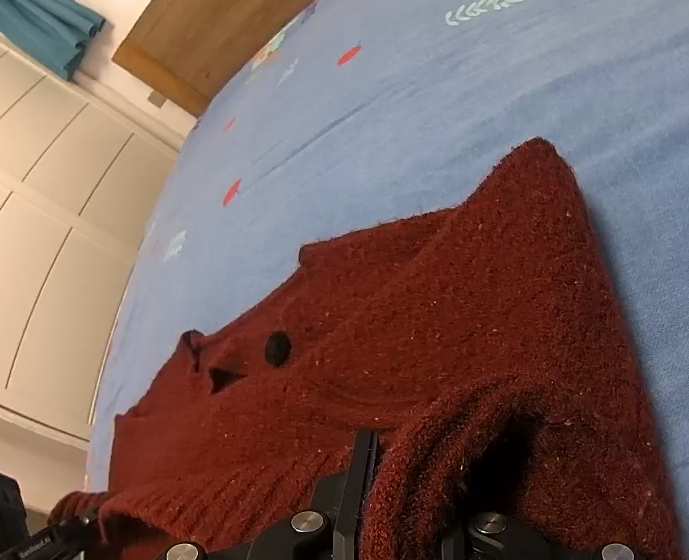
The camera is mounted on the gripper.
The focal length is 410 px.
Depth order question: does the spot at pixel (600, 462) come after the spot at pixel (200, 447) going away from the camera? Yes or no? no
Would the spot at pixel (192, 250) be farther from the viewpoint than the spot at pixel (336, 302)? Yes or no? yes
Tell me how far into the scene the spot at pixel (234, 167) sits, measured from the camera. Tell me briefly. Looks like 0.603 meters.
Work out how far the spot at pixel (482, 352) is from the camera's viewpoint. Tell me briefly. Roughly 0.120 meters from the viewpoint.
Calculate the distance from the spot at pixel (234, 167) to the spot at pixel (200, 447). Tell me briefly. Close to 0.472 meters.
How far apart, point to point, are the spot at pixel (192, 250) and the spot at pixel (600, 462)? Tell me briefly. 0.552 meters
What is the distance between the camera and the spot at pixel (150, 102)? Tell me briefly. It's roughly 1.705 meters from the lens.
